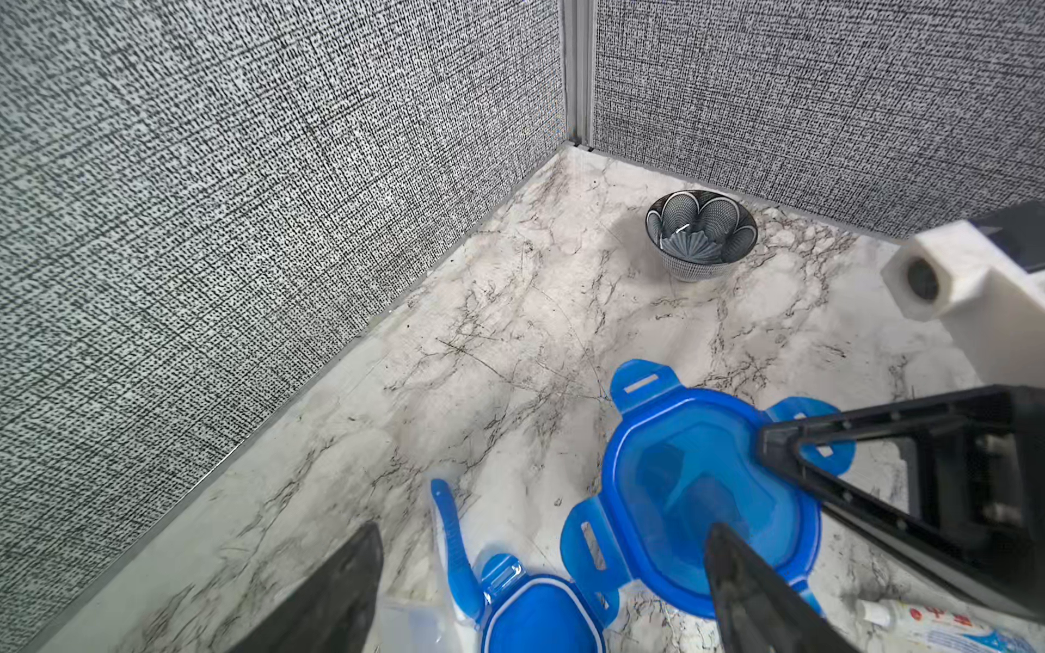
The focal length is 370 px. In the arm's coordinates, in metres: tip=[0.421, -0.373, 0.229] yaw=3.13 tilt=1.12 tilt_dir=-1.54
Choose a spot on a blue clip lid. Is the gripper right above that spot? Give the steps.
Blue clip lid: at (708, 498)
Going straight down, the gripper lands at: (556, 597)
Error right in the image ≈ 0.068 m
Error up in the image ≈ 0.024 m
Image right, in the arm's axes = (cos(yaw), sin(yaw)) = (cos(3.13), sin(3.13)) = (-1.000, 0.012)
Image up, in the arm's axes = (-sin(yaw), cos(yaw)) = (-0.012, -1.000)
Move = error right * image right + error up * image up = 0.068 * (-1.000, 0.012) + 0.024 * (-0.012, -1.000) = (-0.068, -0.023) m
New position = tip + move = (0.421, -0.373) + (-0.068, -0.023) = (0.353, -0.396) m
Length of the move = sqrt((-0.068)^2 + (-0.023)^2) = 0.072 m
Lined up (within 0.02 m)? 0.072 >= 0.02, so no
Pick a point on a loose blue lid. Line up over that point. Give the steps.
Loose blue lid: at (538, 617)
Going straight down, the gripper lands at: (556, 597)
Error right in the image ≈ -0.014 m
Error up in the image ≈ -0.010 m
Image right, in the arm's axes = (cos(yaw), sin(yaw)) = (cos(3.13), sin(3.13)) = (-1.000, 0.012)
Image up, in the arm's axes = (-sin(yaw), cos(yaw)) = (-0.012, -1.000)
Move = error right * image right + error up * image up = -0.014 * (-1.000, 0.012) + (-0.010) * (-0.012, -1.000) = (0.014, 0.010) m
New position = tip + move = (0.421, -0.373) + (0.014, 0.010) = (0.435, -0.363) m
Length of the move = sqrt(0.014^2 + 0.010^2) = 0.017 m
Lined up before moving (within 0.02 m)? 0.017 < 0.02, so yes
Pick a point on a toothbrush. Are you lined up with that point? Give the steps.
Toothbrush: at (453, 543)
Going straight down, the gripper lands at: (556, 597)
Error right in the image ≈ -0.079 m
Error up in the image ≈ 0.032 m
Image right, in the arm's axes = (cos(yaw), sin(yaw)) = (cos(3.13), sin(3.13)) = (-1.000, 0.012)
Image up, in the arm's axes = (-sin(yaw), cos(yaw)) = (-0.012, -1.000)
Move = error right * image right + error up * image up = -0.079 * (-1.000, 0.012) + 0.032 * (-0.012, -1.000) = (0.079, -0.033) m
New position = tip + move = (0.421, -0.373) + (0.079, -0.033) = (0.500, -0.406) m
Length of the move = sqrt(0.079^2 + (-0.033)^2) = 0.086 m
Lined up (within 0.02 m)? 0.086 >= 0.02, so no
